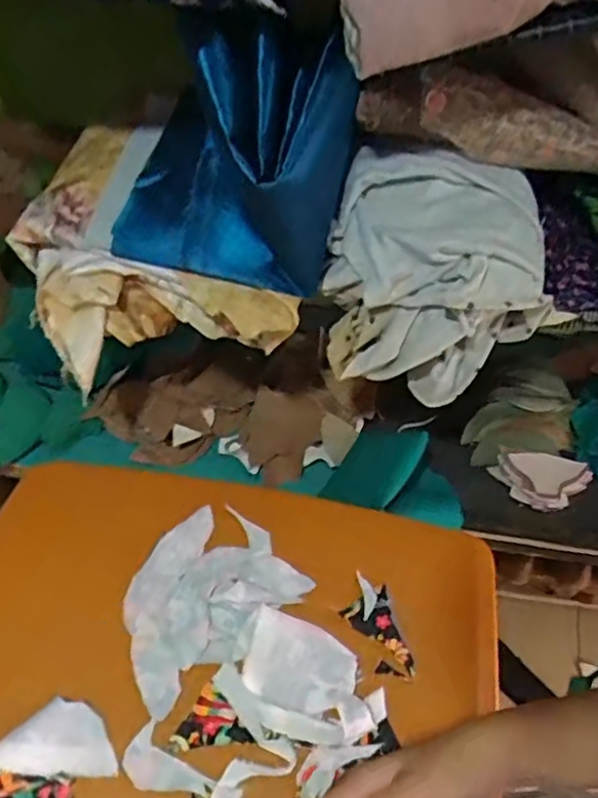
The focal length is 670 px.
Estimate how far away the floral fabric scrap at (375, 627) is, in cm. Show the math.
Edges: (357, 572), (396, 676)
Physical span: about 9.7 cm
Apparent span = sqrt((396 - 357)^2 + (676 - 572)^2) = 111 px
Depth = focal length * physical span / apparent span = 670 * 9.7 / 111 = 58.5 cm
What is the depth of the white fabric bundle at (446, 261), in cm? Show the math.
Edges: (443, 149), (443, 407)
Physical span: about 23.0 cm
Apparent span = 407 - 149 = 258 px
Depth = focal length * physical span / apparent span = 670 * 23.0 / 258 = 59.7 cm
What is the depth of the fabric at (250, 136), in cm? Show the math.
Edges: (276, 15), (210, 276)
Physical span: about 21.5 cm
Apparent span = sqrt((276 - 210)^2 + (276 - 15)^2) = 269 px
Depth = focal length * physical span / apparent span = 670 * 21.5 / 269 = 53.6 cm
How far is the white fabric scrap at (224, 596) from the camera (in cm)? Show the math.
Edges: (150, 716), (304, 574)
Physical span: about 18.5 cm
Apparent span = sqrt((304 - 150)^2 + (716 - 574)^2) = 209 px
Depth = focal length * physical span / apparent span = 670 * 18.5 / 209 = 59.3 cm
